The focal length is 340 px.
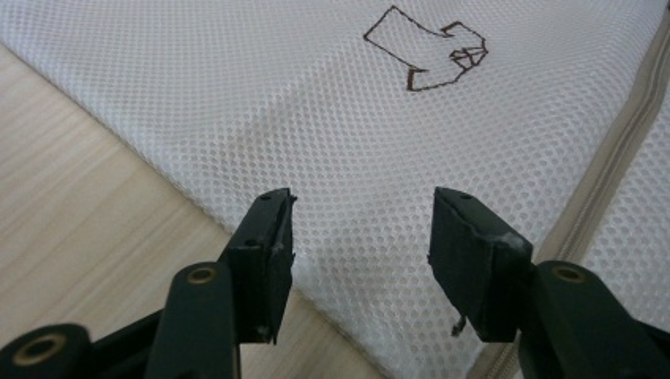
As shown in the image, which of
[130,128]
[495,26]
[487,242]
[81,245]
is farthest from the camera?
[495,26]

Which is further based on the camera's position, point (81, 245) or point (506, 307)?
point (81, 245)

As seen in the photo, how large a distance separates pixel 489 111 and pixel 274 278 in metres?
0.144

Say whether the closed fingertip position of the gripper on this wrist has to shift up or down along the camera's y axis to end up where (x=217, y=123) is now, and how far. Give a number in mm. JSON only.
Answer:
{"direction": "up", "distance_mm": 39}

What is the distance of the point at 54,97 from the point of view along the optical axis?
174 mm

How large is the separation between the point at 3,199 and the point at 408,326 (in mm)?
176

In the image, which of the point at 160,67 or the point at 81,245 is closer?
the point at 81,245

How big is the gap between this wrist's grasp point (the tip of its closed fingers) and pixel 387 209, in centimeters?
3.4

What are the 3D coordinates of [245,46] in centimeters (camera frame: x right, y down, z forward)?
(-5.0, -8.0, 19.1)

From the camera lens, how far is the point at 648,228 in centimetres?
14.1

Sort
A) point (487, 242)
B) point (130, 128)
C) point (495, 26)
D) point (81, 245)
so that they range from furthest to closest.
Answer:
point (495, 26)
point (130, 128)
point (81, 245)
point (487, 242)

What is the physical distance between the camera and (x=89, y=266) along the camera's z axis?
0.436 ft

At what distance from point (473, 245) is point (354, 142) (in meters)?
0.095

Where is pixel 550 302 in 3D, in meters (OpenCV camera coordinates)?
(0.038, 0.020, 0.060)

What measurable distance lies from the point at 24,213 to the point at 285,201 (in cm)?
12.8

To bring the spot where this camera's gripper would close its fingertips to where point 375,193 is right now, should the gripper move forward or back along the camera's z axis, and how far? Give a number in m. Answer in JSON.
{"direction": "forward", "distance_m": 0.035}

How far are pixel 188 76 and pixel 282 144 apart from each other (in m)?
0.068

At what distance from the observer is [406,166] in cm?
15.6

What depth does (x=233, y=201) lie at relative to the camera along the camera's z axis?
0.145 m

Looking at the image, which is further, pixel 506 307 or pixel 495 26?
pixel 495 26

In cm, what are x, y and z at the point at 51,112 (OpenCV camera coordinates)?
(-14.1, -3.8, 16.9)

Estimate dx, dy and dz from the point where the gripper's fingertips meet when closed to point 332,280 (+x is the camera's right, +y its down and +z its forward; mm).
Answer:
(-11, 27, 17)

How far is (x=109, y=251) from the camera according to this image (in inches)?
5.35

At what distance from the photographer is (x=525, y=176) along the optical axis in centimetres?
15.0

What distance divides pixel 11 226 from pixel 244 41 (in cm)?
13.9

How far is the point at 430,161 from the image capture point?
0.157 metres

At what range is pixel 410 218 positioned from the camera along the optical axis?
14.2cm
